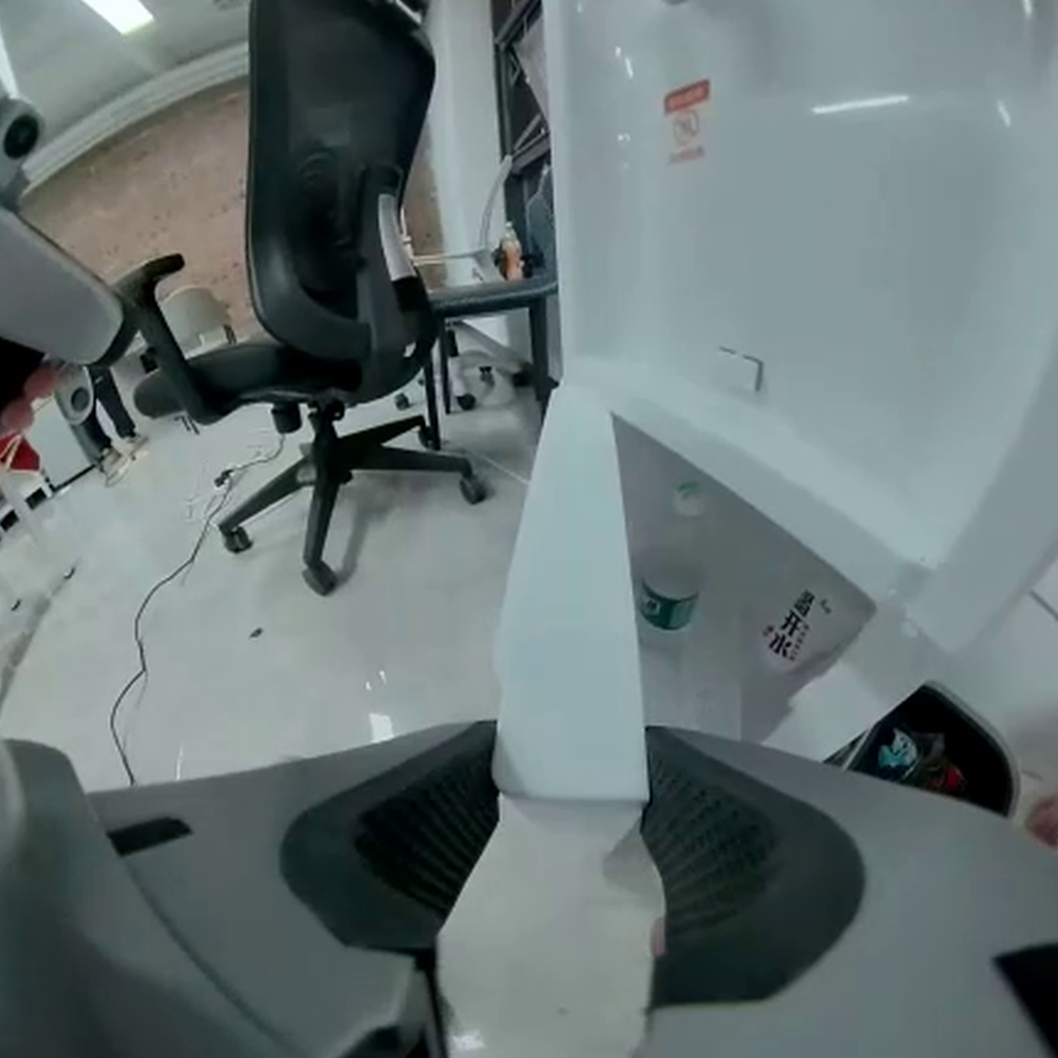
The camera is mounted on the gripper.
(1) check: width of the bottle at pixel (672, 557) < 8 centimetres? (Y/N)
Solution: Y
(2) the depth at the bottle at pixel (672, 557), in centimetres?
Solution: approximately 36.9 centimetres
